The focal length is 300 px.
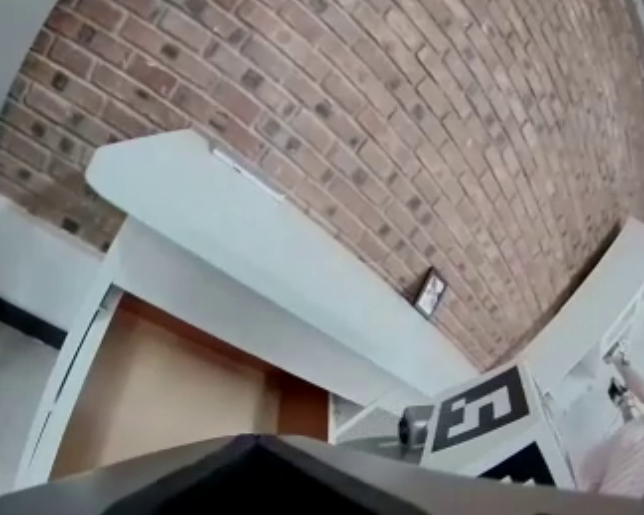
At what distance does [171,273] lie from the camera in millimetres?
192

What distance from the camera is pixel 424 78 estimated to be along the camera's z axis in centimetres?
75.1

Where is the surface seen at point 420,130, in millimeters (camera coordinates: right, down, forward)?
(274, -345, 812)

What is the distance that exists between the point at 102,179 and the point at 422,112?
33.59 inches

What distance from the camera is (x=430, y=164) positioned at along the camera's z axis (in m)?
0.866

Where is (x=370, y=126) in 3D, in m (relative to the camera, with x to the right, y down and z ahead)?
(0.131, -0.333, 0.761)

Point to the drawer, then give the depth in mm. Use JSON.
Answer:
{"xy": [165, 400], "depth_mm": 286}

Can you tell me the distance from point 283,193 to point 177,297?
0.591 meters

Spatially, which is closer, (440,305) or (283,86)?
(283,86)

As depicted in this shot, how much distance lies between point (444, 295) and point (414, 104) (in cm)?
67.8

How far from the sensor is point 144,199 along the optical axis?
11.7 cm

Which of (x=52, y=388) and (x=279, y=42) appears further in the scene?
(x=279, y=42)

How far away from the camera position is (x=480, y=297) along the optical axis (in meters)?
1.213

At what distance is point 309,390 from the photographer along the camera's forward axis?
384 millimetres

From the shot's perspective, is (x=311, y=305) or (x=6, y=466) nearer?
(x=311, y=305)

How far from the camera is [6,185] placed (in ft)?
1.582

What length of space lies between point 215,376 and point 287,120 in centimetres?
58.9

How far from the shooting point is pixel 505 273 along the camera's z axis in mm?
1202
